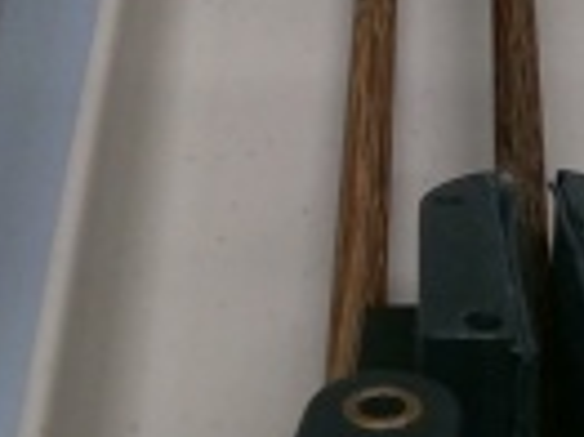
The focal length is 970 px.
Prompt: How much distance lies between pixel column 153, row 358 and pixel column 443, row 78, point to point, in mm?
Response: 54 millimetres

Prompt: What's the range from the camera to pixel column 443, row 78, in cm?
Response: 13.2 centimetres

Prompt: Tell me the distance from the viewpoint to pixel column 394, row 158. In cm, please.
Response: 12.6 centimetres

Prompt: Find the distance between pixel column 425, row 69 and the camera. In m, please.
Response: 0.133 metres

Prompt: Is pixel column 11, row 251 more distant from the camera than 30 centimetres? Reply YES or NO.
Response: NO

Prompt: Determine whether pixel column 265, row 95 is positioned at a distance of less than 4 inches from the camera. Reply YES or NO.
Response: NO

